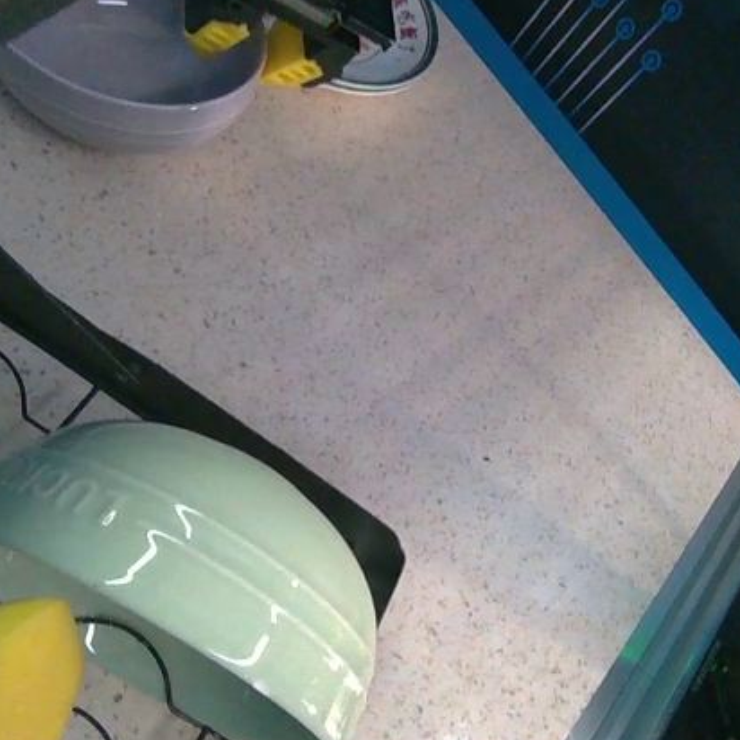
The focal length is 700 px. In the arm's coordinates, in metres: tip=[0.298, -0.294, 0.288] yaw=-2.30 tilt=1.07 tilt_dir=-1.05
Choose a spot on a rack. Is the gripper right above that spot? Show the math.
Rack: at (245, 433)
Going straight down, the gripper lands at: (111, 728)
Offset right in the picture ≈ 0.022 m
Offset up in the picture ≈ 0.118 m
Picture right, in the arm's axes = (cos(yaw), sin(yaw)) = (cos(-2.30), sin(-2.30)) = (-0.666, -0.746)
Picture up, in the arm's axes = (-sin(yaw), cos(yaw)) = (0.746, -0.666)
Move = offset right × picture right + offset up × picture up = 0.022 × (-0.666, -0.746) + 0.118 × (0.746, -0.666) = (0.073, -0.095) m
Target = tip + move = (0.298, -0.294) + (0.073, -0.095) = (0.371, -0.389) m
Distance to move = √(0.073² + (-0.095)²) = 0.120 m
Lined up (within 0.02 m)? 0.120 ≥ 0.02, so no
